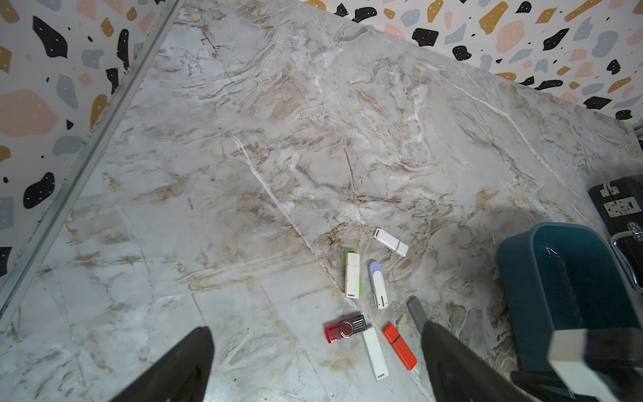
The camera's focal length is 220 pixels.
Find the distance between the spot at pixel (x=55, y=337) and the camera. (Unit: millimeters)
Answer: Depth: 233 millimeters.
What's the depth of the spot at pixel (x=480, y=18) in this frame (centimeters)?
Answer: That's 46.9 centimeters.
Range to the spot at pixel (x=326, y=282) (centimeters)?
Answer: It's 30.9 centimeters away.
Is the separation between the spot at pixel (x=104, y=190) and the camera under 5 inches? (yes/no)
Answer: No
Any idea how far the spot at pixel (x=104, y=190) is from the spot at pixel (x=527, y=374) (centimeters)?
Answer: It's about 52.7 centimeters.
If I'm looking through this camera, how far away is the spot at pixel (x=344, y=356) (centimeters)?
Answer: Looks like 28.6 centimeters.
